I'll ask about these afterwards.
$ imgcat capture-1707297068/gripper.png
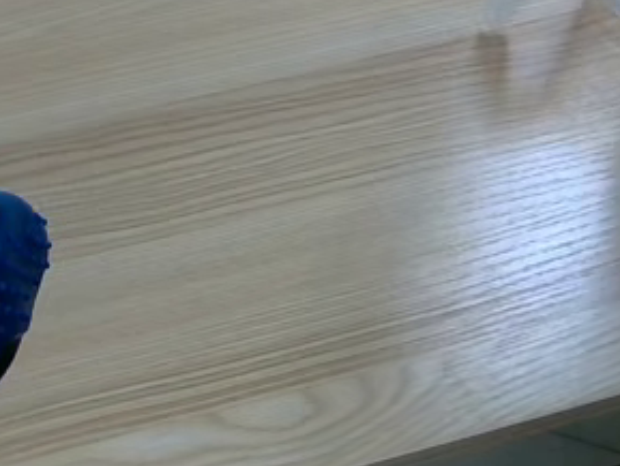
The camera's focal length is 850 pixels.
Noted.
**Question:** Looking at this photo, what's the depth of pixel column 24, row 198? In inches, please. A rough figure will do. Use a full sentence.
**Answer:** From where the picture was taken, pixel column 24, row 198 is about 15 inches away.

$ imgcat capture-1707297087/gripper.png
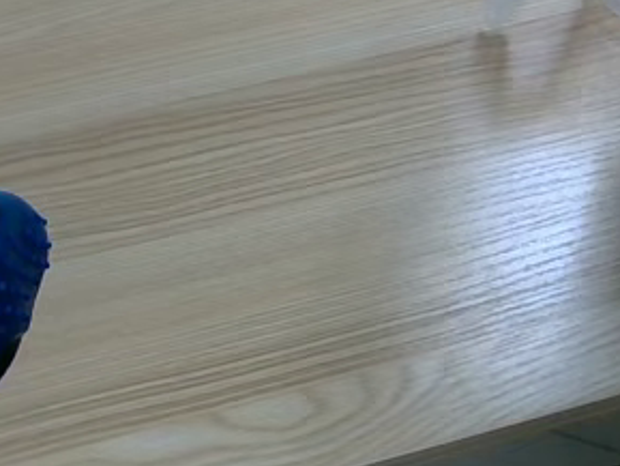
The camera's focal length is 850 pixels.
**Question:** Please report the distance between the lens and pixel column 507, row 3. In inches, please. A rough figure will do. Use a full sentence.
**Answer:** The picture puts pixel column 507, row 3 at a depth of 17 inches.

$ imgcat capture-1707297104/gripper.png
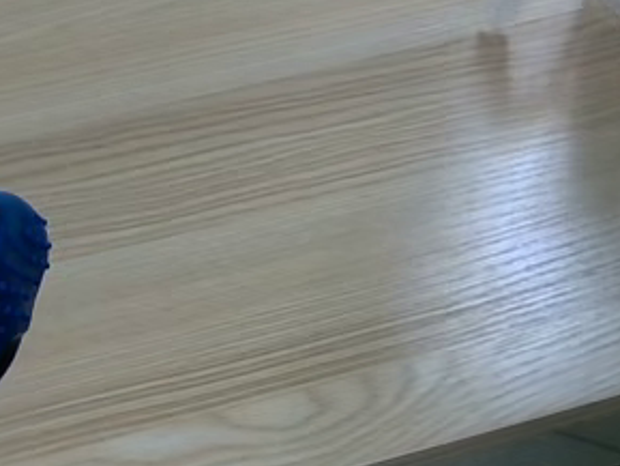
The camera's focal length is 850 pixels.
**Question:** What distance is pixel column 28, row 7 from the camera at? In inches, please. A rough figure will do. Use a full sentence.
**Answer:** The distance from the camera to pixel column 28, row 7 is 19 inches.

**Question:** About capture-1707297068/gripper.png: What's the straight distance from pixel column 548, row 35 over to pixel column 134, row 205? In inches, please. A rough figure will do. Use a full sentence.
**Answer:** The actual distance between pixel column 548, row 35 and pixel column 134, row 205 is close to 9 inches.

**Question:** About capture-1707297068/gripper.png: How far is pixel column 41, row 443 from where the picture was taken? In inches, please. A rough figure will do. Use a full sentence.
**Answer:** Looking through the camera, pixel column 41, row 443 is about 13 inches away.

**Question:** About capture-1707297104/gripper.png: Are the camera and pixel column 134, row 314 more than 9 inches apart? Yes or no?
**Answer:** Yes.

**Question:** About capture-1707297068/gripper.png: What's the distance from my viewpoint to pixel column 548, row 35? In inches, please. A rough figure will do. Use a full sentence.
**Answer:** Pixel column 548, row 35 lies at roughly 17 inches from the camera.

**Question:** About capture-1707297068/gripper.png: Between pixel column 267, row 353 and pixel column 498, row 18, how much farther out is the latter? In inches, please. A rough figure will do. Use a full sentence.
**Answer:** Along the viewing axis, pixel column 498, row 18 lies beyond pixel column 267, row 353 by 4 inches.

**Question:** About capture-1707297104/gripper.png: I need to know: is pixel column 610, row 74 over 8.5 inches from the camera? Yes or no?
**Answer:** Yes.

